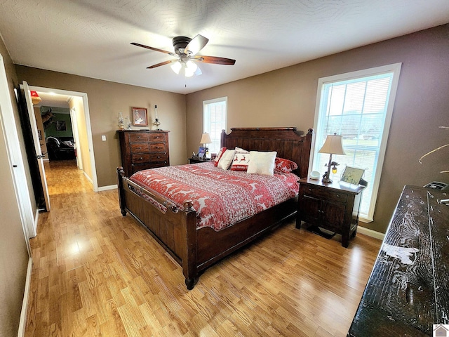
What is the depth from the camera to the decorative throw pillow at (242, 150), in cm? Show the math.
Edges: (234, 148), (249, 152)
Actual size across the view ≈ 27.3 cm
Size in the image = √((249 − 234)² + (152 − 148)²) = 16 px
Focal length ≈ 190 px
Depth = focal length × actual size ÷ size in the image = 190 × 27.3 ÷ 16 = 324.2 cm
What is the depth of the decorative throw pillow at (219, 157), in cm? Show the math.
Edges: (225, 147), (214, 166)
Actual size across the view ≈ 42.1 cm
Size in the image = √((225 − 214)² + (166 − 147)²) = 22 px
Depth = focal length × actual size ÷ size in the image = 190 × 42.1 ÷ 22 = 363.6 cm
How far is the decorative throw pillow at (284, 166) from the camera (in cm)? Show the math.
Edges: (275, 164), (298, 166)
Actual size across the view ≈ 37.1 cm
Size in the image = √((298 − 275)² + (166 − 164)²) = 23 px
Depth = focal length × actual size ÷ size in the image = 190 × 37.1 ÷ 23 = 306.5 cm
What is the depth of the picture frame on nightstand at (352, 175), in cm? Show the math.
Edges: (342, 173), (362, 177)
Actual size across the view ≈ 26.5 cm
Size in the image = √((362 − 342)² + (177 − 173)²) = 20 px
Depth = focal length × actual size ÷ size in the image = 190 × 26.5 ÷ 20 = 251.8 cm
